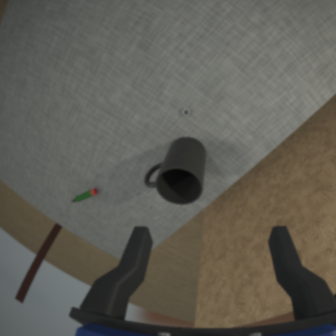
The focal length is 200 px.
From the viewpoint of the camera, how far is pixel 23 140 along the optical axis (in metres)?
0.461

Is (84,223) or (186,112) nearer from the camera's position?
(186,112)

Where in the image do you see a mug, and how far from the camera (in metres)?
(179, 179), 0.374 metres

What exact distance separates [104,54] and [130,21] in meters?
0.074

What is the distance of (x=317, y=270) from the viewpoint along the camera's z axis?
0.368m

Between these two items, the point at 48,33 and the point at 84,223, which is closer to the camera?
the point at 48,33

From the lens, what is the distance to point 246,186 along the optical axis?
95.9 cm

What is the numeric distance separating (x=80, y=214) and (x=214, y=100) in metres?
0.513

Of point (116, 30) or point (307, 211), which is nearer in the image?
point (116, 30)

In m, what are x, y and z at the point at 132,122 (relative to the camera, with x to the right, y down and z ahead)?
(-0.070, -0.088, 0.376)

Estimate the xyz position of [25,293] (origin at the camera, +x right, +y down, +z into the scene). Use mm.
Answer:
(-1066, 821, 949)

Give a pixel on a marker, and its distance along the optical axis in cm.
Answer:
(85, 195), 49.7 cm

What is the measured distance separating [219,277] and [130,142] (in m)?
0.664

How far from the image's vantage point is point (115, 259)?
2.499m

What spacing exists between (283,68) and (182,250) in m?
2.091

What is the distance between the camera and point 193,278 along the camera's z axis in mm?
2416

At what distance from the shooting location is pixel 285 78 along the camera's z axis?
0.266 meters

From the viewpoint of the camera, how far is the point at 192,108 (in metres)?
0.337

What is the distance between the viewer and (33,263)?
44.80 inches
